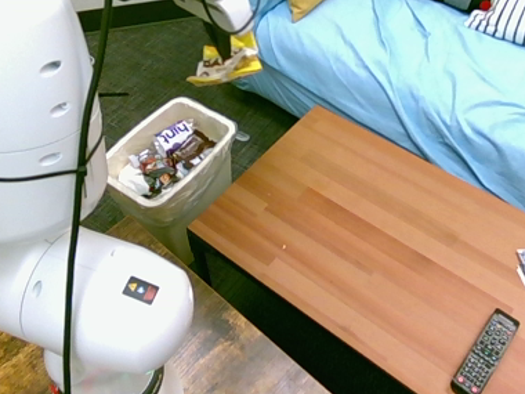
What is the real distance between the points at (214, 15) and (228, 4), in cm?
6.3
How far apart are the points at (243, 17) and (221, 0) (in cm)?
5.0
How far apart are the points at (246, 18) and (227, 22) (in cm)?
3.4
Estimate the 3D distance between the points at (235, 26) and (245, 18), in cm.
2.2
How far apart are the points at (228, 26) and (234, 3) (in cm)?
5.0
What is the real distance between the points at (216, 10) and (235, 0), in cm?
4.9
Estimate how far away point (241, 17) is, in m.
0.886
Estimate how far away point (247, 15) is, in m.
0.894
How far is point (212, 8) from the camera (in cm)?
91.1
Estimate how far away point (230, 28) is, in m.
0.905
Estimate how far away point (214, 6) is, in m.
0.902
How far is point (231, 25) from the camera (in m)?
0.891
